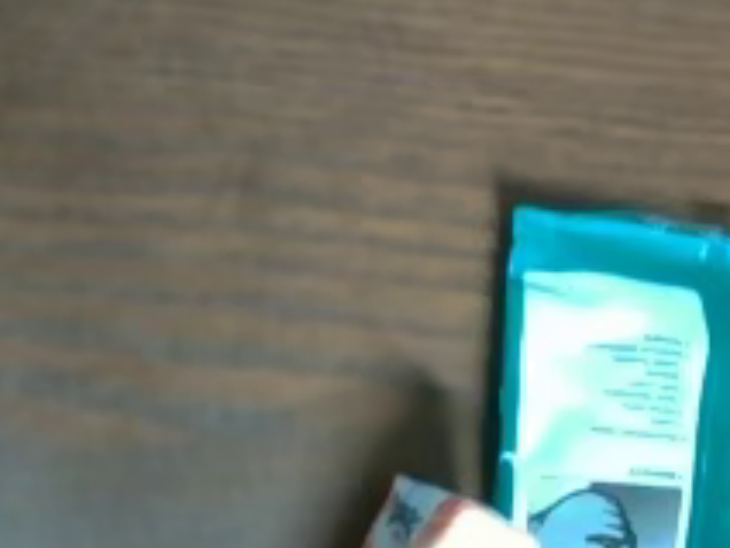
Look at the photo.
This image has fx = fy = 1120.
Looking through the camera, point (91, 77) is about 314mm away.
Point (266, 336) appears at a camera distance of 325mm.
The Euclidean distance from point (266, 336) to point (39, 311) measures 64mm.
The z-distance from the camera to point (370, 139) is 338mm.
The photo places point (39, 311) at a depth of 307mm.
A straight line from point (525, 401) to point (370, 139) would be 90mm long.
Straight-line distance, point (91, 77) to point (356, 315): 102mm.
